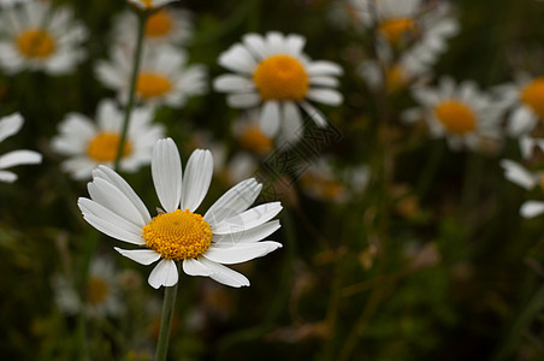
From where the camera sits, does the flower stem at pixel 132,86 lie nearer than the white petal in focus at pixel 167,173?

No

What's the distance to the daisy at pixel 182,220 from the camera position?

About 0.171 m

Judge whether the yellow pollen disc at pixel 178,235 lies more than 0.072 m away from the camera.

Yes

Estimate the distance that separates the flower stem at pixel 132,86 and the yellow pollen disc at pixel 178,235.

About 0.059 m

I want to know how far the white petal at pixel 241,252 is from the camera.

About 0.164 m

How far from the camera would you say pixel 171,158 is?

About 0.175 m

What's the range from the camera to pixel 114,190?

About 0.168 m

